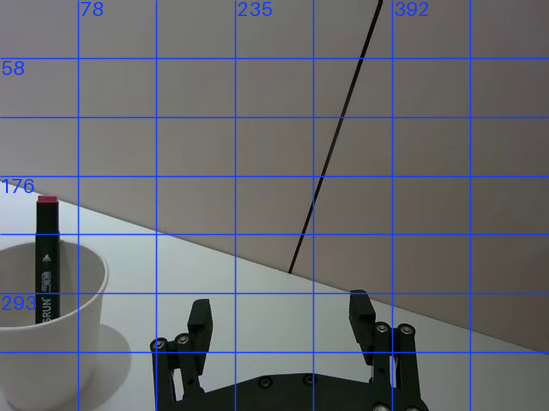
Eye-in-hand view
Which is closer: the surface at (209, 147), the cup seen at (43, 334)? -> the cup seen at (43, 334)
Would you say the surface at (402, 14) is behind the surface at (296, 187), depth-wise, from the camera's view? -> no
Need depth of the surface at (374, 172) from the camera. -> about 15.8 inches
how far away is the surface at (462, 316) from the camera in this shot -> about 18.4 inches
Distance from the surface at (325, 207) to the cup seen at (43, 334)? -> about 12.5 inches
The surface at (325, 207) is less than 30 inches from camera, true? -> yes
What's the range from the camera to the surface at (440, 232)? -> about 16.5 inches
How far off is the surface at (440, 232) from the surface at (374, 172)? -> about 4.6 inches
